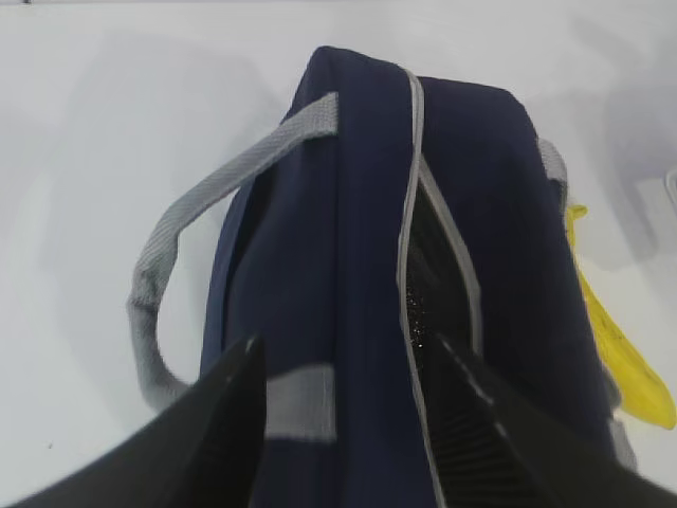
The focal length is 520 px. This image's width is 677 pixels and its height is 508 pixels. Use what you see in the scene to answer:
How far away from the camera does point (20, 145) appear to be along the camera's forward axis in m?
0.370

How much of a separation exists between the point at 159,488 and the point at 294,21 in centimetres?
47.8

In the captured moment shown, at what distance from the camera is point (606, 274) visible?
0.459 metres

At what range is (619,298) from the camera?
1.484 feet

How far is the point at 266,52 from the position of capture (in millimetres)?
461

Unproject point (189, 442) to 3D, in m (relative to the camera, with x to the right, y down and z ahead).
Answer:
(-0.021, 0.030, 0.075)

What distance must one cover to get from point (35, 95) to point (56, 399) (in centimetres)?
22.2

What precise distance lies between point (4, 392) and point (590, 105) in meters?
0.557

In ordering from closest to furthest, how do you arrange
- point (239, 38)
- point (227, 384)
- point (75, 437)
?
point (227, 384) < point (75, 437) < point (239, 38)

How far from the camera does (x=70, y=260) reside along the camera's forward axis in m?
0.347

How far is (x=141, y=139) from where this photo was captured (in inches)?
15.66

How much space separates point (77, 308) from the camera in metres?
0.336

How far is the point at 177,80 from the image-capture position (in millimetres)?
427

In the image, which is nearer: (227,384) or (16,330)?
(227,384)

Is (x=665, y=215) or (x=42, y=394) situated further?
(x=665, y=215)

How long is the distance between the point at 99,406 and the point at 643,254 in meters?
0.460

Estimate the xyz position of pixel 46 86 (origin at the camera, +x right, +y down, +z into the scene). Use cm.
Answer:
(-21.9, -11.3, 39.3)

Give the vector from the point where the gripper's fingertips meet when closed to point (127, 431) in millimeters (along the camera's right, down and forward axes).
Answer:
(-130, 82, 196)

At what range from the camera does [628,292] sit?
1.500 feet

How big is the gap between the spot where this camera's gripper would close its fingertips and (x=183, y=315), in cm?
25.1

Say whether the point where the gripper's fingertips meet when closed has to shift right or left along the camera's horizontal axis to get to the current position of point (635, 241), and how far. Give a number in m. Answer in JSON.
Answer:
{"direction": "right", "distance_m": 0.269}

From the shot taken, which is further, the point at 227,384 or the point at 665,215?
the point at 665,215

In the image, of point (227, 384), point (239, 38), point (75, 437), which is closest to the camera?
point (227, 384)

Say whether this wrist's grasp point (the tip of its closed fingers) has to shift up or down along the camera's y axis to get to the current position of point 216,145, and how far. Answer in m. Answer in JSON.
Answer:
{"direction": "up", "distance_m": 0.107}

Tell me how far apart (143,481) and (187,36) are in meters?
0.443

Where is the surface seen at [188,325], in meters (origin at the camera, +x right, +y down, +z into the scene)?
(-0.099, 0.059, 0.345)
